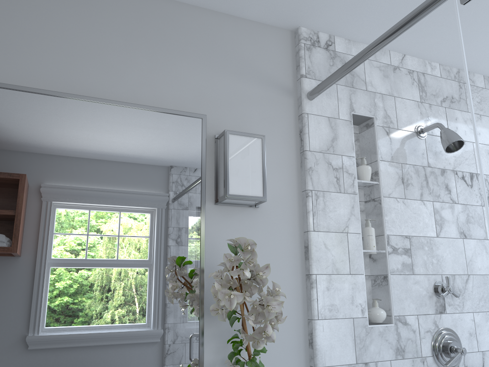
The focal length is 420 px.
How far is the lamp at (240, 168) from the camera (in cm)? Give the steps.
Opposite edges: (241, 132), (240, 205)
True size ≈ 26.8 cm
Size in the image = √((241 − 240)² + (205 − 132)²) = 73 px
Distance from the camera = focal length × true size ÷ size in the image = 420 × 26.8 ÷ 73 = 154.2 cm
